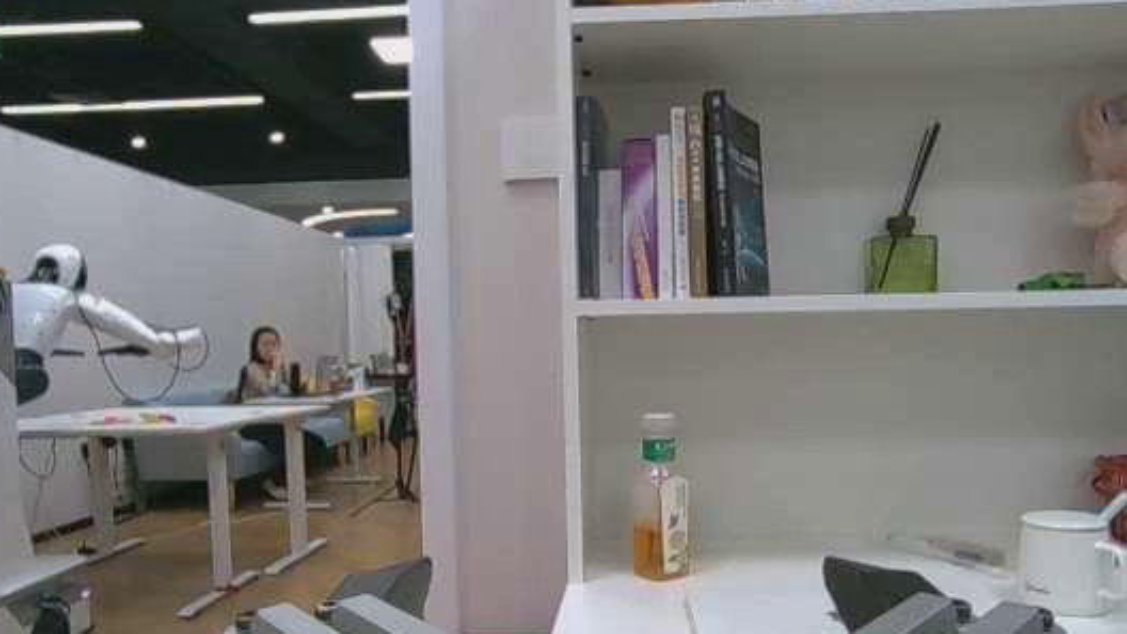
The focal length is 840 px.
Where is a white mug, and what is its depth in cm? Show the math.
Location: (1078, 571)
Edge pixels: (1080, 513), (1080, 615)
Span in the image = 615 - 513 = 102 px
Actual span ≈ 10.5 cm
Depth = focal length · actual span / span in the image = 840 · 10.5 / 102 = 86.5 cm
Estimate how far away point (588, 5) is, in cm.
106.1
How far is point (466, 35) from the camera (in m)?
1.233
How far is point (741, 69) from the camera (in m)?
1.149
